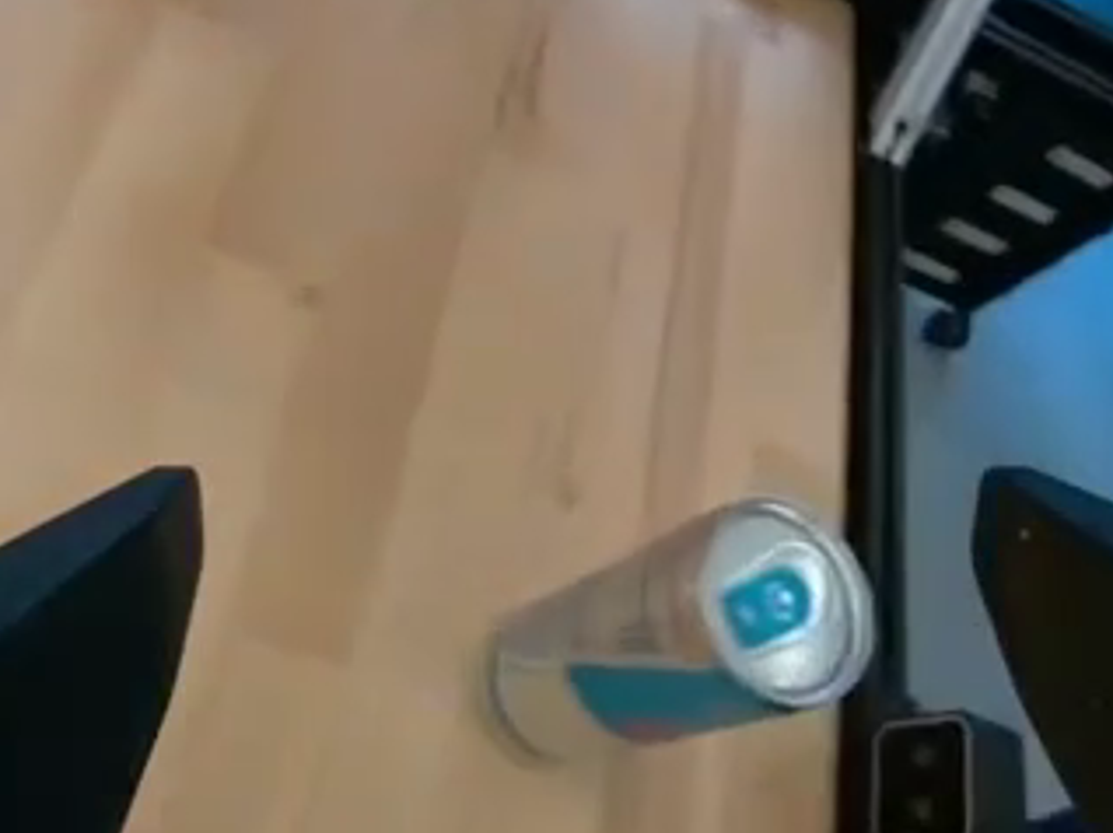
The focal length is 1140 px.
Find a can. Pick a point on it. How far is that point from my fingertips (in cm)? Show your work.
Where the fingertips would meet: at (580, 514), depth ≈ 11.0 cm
Can: at (701, 638), depth ≈ 27.1 cm
Ahead = object depth - fingertip depth = 27.1 - 11.0 = 16.1 cm
Right of the fingertips ≈ 4.4 cm
Down from the fingertips ≈ 5.8 cm
Straight-line distance = √(ahead² + right² + down²) = √(16.1² + 4.4² + 5.8²) = 17.7 cm
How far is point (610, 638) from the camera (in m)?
0.30
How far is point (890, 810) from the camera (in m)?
0.39
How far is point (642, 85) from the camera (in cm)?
54.0
